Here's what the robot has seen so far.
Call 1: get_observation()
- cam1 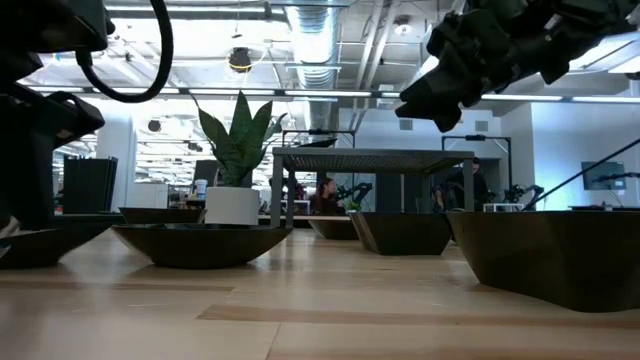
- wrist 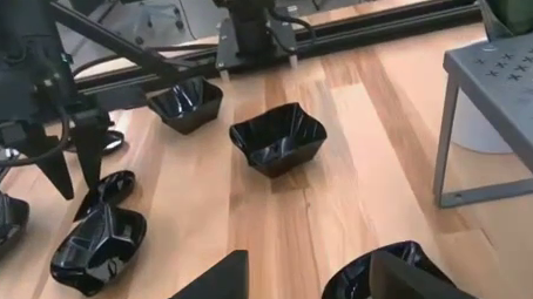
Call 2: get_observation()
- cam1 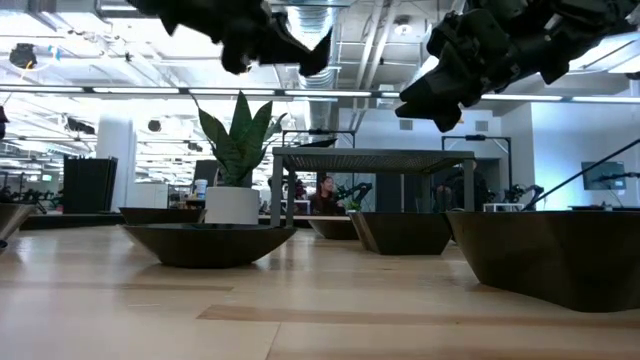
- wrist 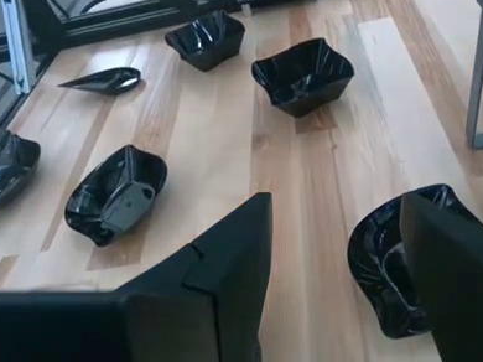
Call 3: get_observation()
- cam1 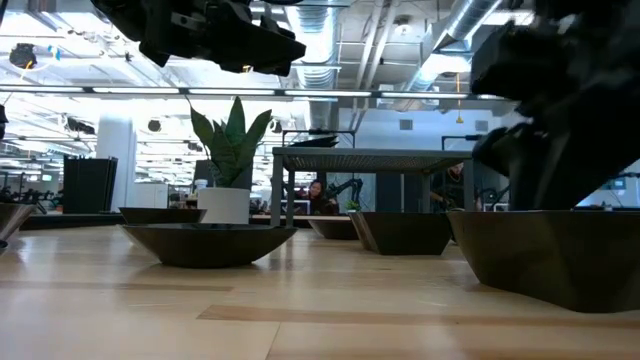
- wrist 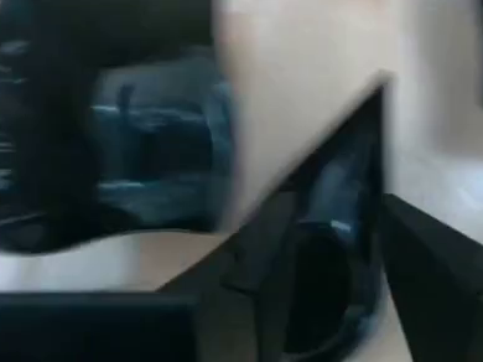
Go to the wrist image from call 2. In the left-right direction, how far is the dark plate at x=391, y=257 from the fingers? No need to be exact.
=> right: 48 millimeters
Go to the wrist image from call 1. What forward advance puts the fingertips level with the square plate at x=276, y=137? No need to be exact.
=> 336 millimeters
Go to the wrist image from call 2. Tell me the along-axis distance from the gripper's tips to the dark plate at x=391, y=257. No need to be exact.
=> 125 millimeters
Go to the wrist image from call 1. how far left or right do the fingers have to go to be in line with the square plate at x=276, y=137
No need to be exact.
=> left: 11 millimeters
